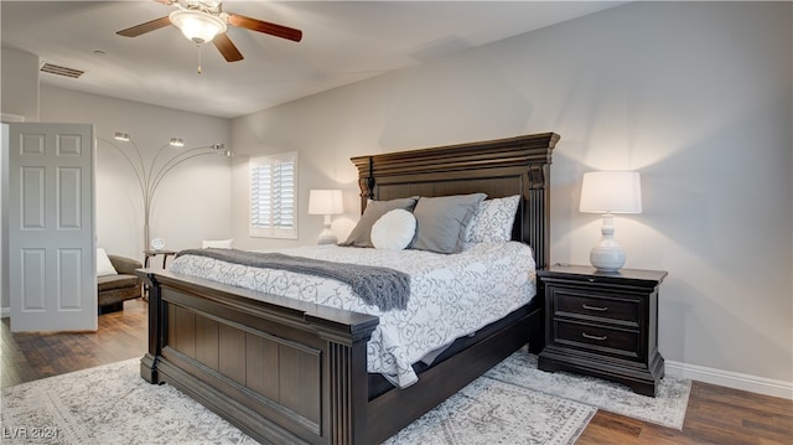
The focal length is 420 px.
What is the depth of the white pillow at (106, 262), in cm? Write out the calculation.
Edge pixels: (101, 247), (101, 276)
Actual span ~ 34.6 cm
Apparent span = 276 - 247 = 29 px
Depth = focal length * actual span / apparent span = 420 * 34.6 / 29 = 501.1 cm
